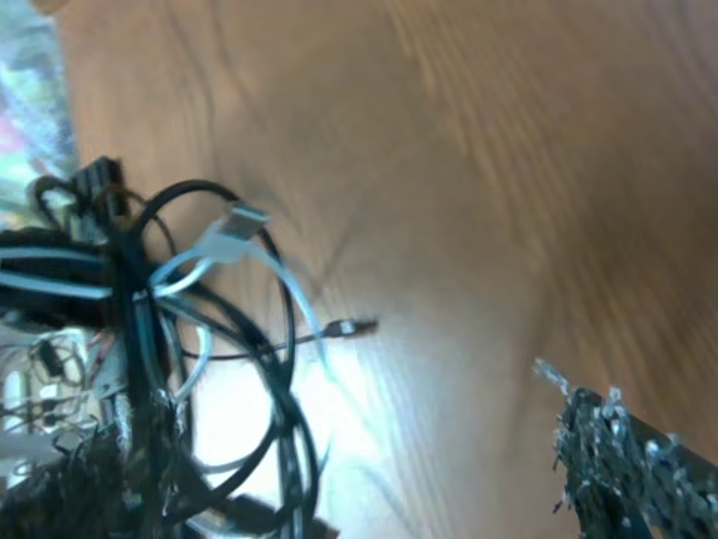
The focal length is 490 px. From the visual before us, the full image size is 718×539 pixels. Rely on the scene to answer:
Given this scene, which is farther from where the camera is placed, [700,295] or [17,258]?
[17,258]

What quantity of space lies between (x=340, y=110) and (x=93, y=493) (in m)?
0.516

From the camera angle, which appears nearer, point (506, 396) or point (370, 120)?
point (506, 396)

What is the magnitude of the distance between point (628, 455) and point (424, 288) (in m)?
0.384

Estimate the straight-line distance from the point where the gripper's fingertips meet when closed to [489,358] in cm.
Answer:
34.3

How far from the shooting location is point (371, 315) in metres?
0.461

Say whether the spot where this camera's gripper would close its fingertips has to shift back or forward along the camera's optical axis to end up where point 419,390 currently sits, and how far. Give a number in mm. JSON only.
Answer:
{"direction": "forward", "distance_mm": 334}

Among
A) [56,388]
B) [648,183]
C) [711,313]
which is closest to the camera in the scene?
[711,313]

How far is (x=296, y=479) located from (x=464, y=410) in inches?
6.43

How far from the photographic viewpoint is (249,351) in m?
0.487

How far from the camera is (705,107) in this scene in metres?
0.412

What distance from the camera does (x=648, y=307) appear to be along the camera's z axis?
1.267 ft

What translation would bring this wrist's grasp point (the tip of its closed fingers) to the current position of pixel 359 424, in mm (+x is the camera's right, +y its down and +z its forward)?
(2, 105, 343)

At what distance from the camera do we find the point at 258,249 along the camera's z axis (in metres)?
0.524

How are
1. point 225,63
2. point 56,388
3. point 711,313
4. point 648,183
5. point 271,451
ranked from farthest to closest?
point 225,63 > point 56,388 > point 271,451 > point 648,183 > point 711,313

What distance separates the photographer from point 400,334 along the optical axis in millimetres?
447

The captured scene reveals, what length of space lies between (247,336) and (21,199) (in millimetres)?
963

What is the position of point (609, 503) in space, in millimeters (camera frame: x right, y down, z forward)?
(40, 37, 78)

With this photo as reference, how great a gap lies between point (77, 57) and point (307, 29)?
1.299ft

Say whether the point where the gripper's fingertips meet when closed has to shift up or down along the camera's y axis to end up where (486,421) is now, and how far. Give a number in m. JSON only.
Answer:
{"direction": "down", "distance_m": 0.092}

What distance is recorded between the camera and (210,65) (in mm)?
625

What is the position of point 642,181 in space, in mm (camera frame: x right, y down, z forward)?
(241, -75, 413)

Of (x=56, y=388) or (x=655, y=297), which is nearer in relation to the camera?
(x=655, y=297)

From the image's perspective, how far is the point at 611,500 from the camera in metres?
0.076

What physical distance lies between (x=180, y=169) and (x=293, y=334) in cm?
26.8

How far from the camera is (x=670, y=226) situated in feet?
1.301

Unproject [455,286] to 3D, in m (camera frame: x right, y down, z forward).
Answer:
(0.087, 0.016, 0.442)
